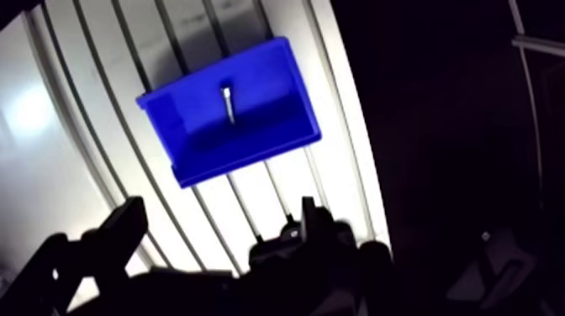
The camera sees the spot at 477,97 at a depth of 1213 millimeters.
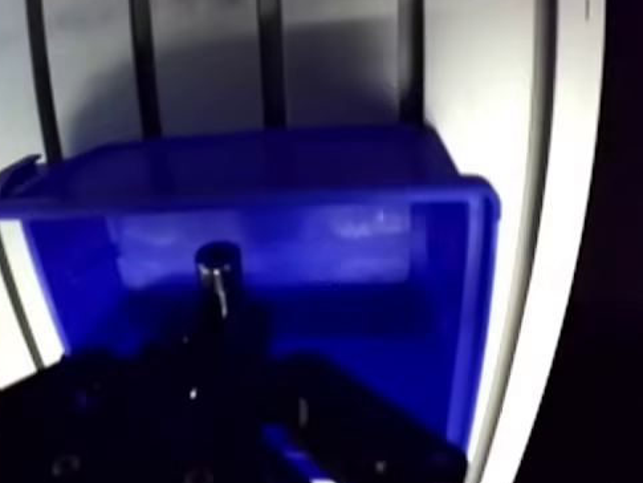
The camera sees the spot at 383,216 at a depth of 194 millimeters.
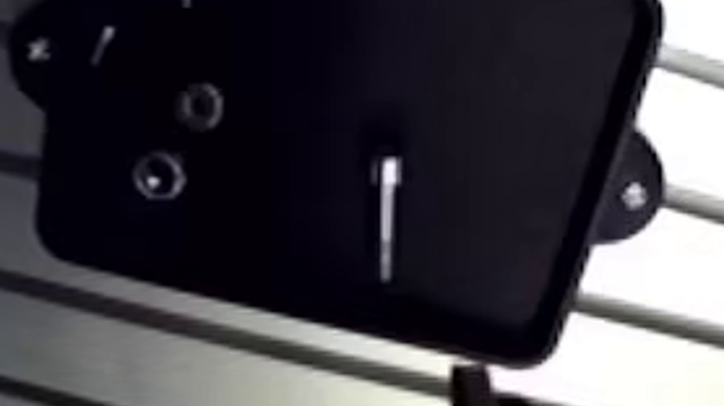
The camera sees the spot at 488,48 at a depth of 343 millimeters.
